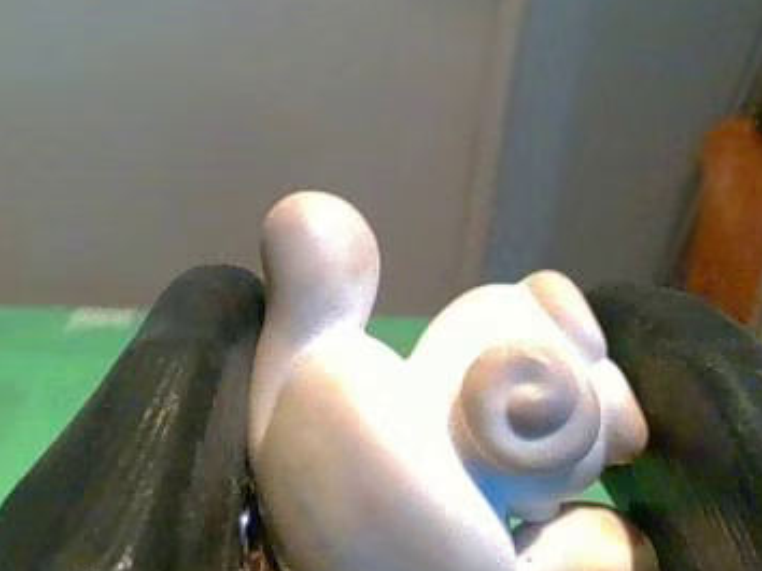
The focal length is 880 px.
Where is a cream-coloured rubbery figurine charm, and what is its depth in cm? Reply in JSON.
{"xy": [418, 477], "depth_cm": 7.1}
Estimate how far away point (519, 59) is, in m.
1.128
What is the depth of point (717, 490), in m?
0.069
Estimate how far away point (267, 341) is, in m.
0.084
